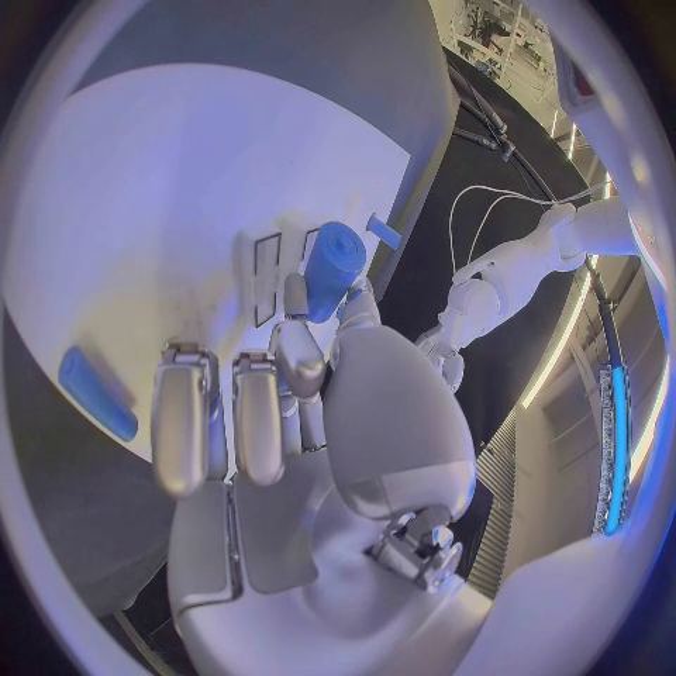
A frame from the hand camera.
Query: Work out whether pixel column 324, row 196 or pixel column 234, row 199 is the more distant one.
Result: pixel column 324, row 196
Query: camera to pixel column 435, row 352 distance pls
Result: about 34.3 cm
Query: Let me know the depth of pixel column 211, row 180.
Result: about 6.2 cm
Query: Along the viewing direction, how far away is pixel column 202, row 307?
Result: about 9.1 cm
Query: How distant is pixel column 435, row 352 from pixel column 324, row 196?
Result: about 32.0 cm
Query: So is pixel column 275, row 148 further from the camera than 3.5 cm, would you say?
Result: yes
